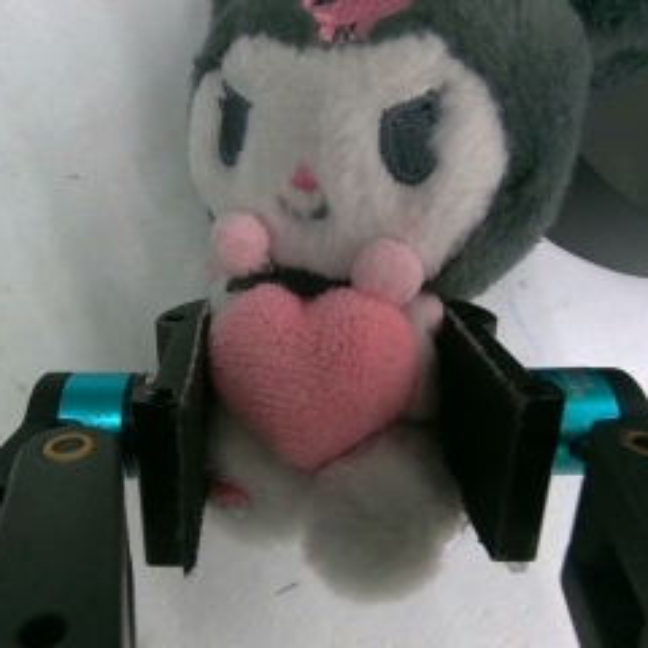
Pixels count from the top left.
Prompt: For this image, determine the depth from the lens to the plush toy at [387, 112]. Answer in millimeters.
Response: 78 mm.

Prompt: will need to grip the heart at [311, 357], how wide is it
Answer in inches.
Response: 1.0 in.

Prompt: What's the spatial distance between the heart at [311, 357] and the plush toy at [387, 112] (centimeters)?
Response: 3.5 cm.

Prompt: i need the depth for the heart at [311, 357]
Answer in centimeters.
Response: 7.1 cm.

